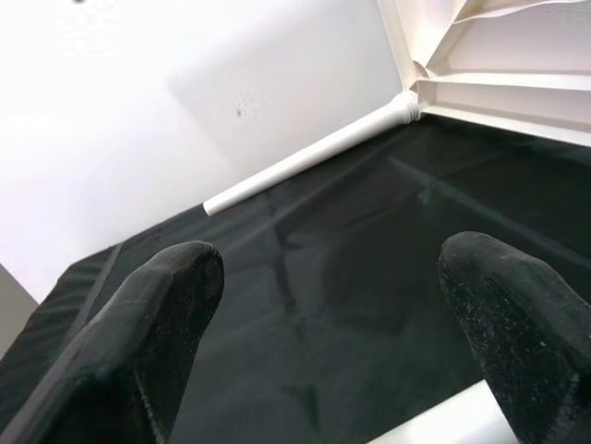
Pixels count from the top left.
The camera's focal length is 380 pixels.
The camera is separated from the spot at (512, 88) by 0.420 metres.
The range from the camera to the spot at (560, 79) is 0.352 metres.
The spot at (318, 247) lies at roughly 0.449 metres from the camera.
